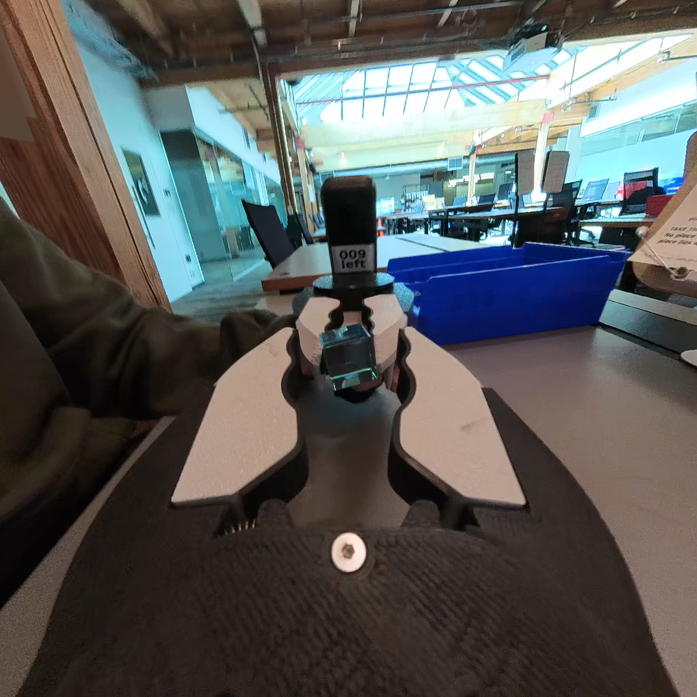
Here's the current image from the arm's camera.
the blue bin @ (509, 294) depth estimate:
394 millimetres
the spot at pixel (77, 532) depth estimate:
203 millimetres
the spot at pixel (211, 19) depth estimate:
3763 millimetres
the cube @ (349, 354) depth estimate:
145 millimetres
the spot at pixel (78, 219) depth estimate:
678 millimetres
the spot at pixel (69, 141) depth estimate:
626 millimetres
